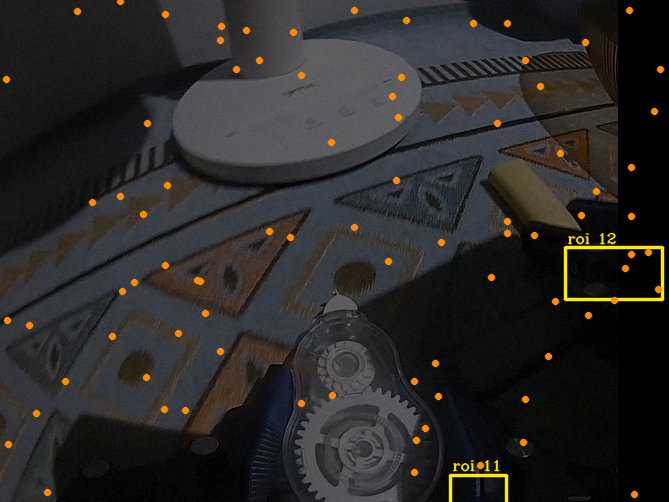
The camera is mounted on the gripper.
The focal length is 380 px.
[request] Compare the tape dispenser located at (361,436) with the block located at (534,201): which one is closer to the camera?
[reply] The tape dispenser.
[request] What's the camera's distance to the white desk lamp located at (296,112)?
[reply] About 204 millimeters.
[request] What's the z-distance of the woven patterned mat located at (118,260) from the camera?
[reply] About 180 millimeters.
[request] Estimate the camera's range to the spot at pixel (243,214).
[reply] About 184 millimeters.
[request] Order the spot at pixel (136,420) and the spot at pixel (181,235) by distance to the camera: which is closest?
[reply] The spot at pixel (136,420).
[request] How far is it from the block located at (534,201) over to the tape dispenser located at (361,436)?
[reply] About 129 millimeters.
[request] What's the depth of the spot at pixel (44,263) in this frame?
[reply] About 190 millimeters.
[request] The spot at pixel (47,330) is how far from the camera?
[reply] About 161 millimeters.
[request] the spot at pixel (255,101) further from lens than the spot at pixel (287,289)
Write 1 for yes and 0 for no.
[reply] 1
